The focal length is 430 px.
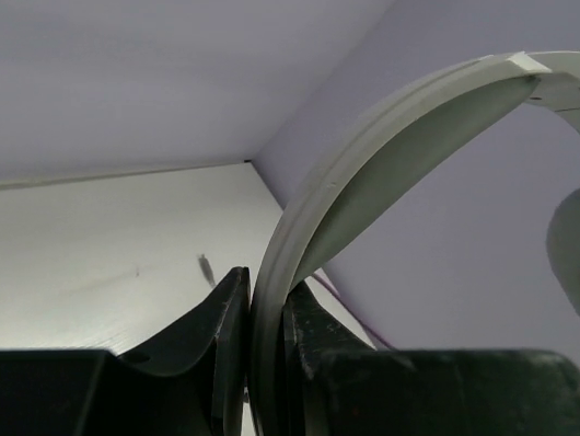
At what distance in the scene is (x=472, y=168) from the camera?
817 mm

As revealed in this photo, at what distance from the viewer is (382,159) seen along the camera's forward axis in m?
0.119

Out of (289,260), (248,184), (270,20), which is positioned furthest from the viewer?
(248,184)

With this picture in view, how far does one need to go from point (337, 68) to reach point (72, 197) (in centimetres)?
59.7

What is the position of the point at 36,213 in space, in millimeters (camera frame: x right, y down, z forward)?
(-388, -8, 645)

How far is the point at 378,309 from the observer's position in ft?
3.210

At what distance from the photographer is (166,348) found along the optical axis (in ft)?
0.257

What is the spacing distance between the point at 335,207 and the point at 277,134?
3.158 ft

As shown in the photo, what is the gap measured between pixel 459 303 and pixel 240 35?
0.657 meters

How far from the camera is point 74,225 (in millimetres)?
675

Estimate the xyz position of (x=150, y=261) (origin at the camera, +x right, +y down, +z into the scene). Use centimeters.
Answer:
(-24.0, 7.4, 72.9)

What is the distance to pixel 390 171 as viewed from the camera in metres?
0.122

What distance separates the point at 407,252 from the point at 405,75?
36.3cm

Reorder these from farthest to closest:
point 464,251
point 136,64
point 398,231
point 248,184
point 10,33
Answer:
1. point 248,184
2. point 398,231
3. point 464,251
4. point 136,64
5. point 10,33

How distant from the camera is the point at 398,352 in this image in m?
0.033

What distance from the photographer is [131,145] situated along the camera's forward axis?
752 mm

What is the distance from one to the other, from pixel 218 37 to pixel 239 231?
1.337ft

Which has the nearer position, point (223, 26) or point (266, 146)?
point (223, 26)

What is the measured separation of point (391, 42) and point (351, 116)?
0.166 metres

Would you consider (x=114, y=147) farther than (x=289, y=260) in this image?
Yes

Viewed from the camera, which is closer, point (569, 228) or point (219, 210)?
point (569, 228)

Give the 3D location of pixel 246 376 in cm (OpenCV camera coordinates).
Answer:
(-1.2, 4.5, 12.1)

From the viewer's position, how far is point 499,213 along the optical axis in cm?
80.1
